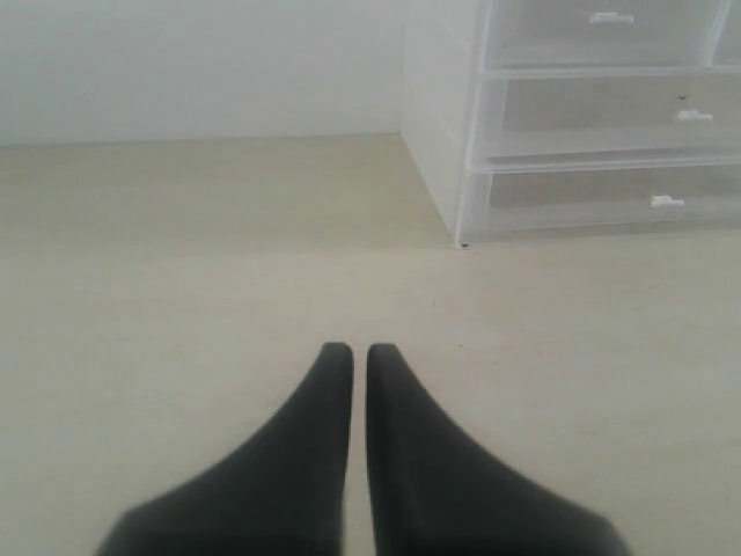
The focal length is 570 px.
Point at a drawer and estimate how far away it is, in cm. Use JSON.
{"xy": [534, 34], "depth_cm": 40.7}
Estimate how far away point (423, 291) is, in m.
0.44
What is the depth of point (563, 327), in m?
0.41
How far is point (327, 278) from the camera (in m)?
0.46
